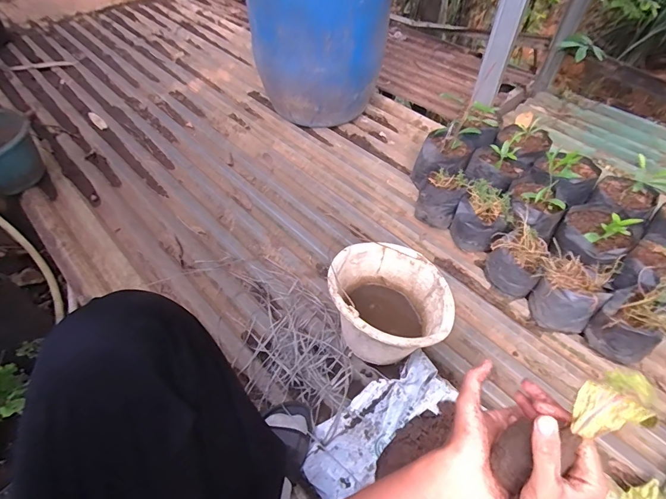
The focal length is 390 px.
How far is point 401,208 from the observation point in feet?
3.775

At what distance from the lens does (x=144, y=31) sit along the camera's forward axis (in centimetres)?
179.0

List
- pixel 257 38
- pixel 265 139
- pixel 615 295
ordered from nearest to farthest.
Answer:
pixel 615 295
pixel 257 38
pixel 265 139

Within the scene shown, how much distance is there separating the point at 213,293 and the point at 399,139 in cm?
85.5

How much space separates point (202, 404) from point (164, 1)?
2443mm

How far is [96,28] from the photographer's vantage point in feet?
5.838

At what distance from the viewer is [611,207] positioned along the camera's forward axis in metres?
0.909

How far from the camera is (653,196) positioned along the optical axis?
37.15 inches

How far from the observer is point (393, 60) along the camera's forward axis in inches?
69.31

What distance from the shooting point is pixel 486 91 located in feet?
3.940

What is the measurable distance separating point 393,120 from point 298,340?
0.965m

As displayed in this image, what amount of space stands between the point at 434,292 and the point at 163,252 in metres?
0.687

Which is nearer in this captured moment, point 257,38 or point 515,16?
point 515,16

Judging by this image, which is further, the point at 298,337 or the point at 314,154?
the point at 314,154

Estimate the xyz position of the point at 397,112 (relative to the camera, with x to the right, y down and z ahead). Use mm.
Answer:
(244, -519, 1462)

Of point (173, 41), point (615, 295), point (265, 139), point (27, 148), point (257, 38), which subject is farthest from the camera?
point (173, 41)

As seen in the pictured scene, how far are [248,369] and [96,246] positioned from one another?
548mm

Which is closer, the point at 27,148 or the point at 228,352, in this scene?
the point at 228,352

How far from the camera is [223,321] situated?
87.7 centimetres

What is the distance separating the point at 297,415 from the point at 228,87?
132.6 centimetres

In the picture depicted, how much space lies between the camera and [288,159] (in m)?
1.273

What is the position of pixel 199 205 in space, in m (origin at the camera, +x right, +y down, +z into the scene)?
(-0.393, -0.130, 1.135)

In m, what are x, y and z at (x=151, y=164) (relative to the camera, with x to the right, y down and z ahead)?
(-0.585, -0.275, 1.244)
